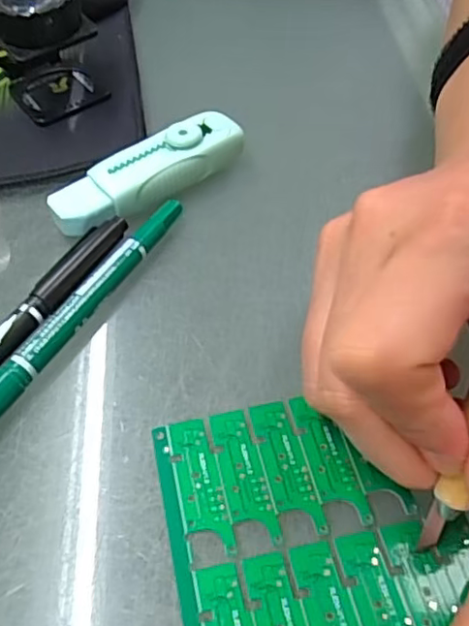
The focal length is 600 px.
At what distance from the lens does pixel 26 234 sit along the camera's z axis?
0.800 ft

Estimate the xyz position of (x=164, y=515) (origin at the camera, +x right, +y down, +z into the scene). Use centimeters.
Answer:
(-2.1, 5.7, 17.4)

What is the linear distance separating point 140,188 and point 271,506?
0.131m

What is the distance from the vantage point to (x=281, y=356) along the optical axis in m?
0.206

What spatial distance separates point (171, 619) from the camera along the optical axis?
15.8 centimetres

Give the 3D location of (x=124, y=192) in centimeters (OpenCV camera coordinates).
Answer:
(-4.4, -4.9, 23.6)

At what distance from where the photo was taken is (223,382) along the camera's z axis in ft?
0.656

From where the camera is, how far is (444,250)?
137mm

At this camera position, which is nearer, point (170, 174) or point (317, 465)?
point (317, 465)

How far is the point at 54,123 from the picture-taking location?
28.4cm

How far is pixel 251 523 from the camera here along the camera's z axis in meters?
0.172

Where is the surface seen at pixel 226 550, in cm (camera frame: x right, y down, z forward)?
(-0.3, 6.4, 16.7)

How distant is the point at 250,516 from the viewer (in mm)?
173

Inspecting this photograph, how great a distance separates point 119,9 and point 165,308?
0.222m

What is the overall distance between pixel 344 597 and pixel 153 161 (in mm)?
173

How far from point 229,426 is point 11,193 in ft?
0.483

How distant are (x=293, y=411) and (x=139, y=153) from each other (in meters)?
0.127

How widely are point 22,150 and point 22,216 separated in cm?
4.1

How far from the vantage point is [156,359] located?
206mm
